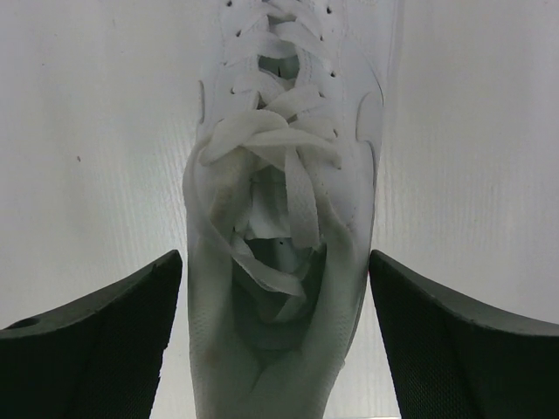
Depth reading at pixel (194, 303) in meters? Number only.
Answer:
0.120
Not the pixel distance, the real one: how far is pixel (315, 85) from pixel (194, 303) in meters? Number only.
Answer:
0.086
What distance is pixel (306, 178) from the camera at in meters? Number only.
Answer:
0.098
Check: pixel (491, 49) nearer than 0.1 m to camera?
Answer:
nope
